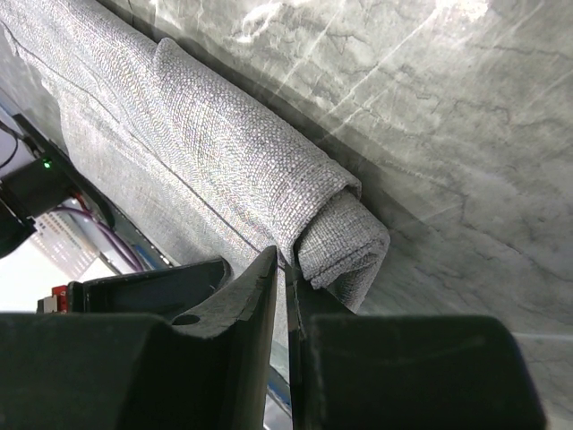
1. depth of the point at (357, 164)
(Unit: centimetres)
9.8 cm
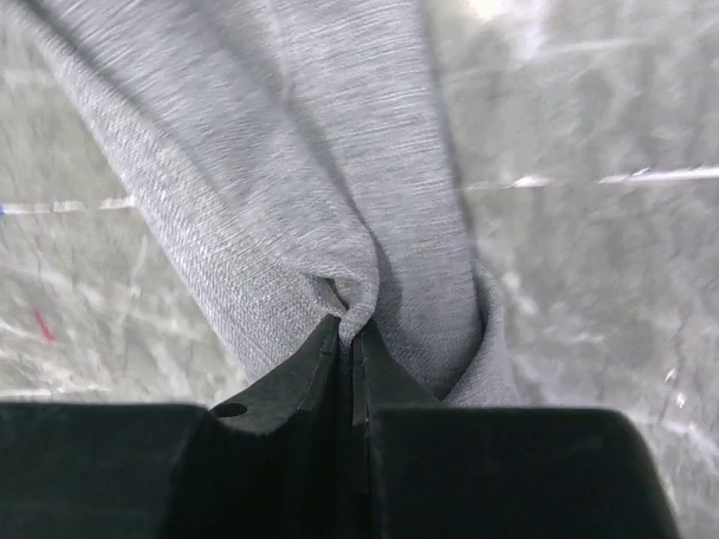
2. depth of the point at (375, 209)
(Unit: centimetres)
13.9 cm
